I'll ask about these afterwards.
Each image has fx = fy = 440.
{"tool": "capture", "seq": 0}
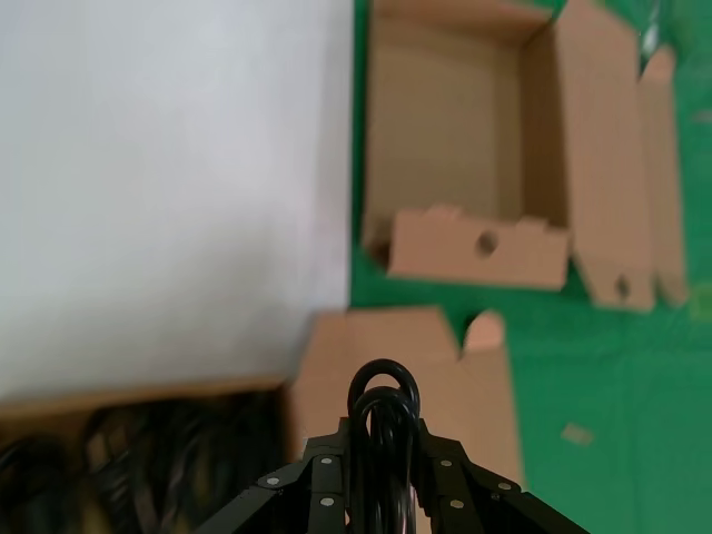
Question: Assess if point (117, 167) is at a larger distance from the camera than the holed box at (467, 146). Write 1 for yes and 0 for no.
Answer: 0

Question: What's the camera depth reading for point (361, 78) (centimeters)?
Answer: 39.6

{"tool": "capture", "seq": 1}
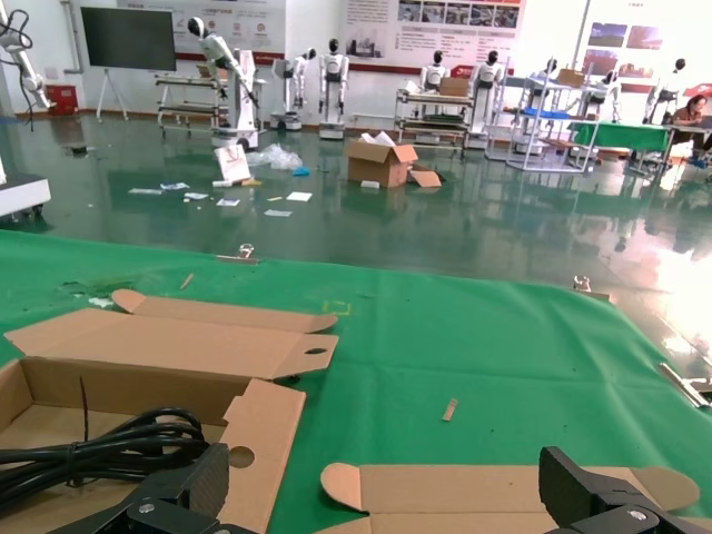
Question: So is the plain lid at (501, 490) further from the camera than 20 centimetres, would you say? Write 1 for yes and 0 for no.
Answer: 1

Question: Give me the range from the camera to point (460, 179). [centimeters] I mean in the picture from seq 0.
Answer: 42.5

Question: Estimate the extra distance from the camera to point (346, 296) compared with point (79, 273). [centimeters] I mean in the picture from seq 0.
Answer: 6.7

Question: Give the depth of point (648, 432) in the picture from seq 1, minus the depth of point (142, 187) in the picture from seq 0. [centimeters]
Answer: 11.8

